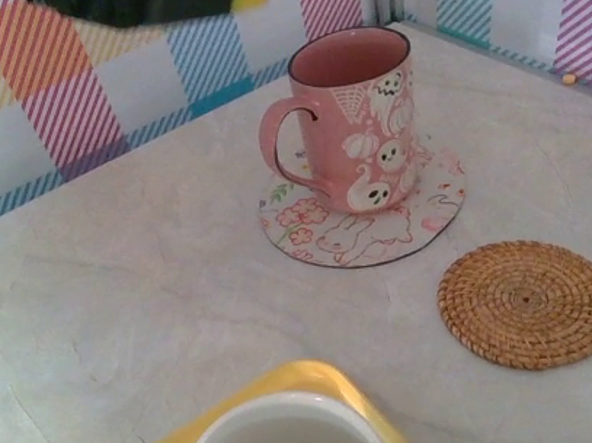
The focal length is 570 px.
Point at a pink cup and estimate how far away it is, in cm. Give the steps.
Position in the image: (344, 150)
Endpoints: (330, 34), (343, 210)
Size in the image = √((343 − 330)² + (210 − 34)²) = 176 px
Real size ≈ 13.5 cm
Distance = focal length × real size ÷ size in the image = 570 × 13.5 ÷ 176 = 43.7 cm
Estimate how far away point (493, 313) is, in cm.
36.6
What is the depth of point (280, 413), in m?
0.241
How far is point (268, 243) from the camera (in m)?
0.468
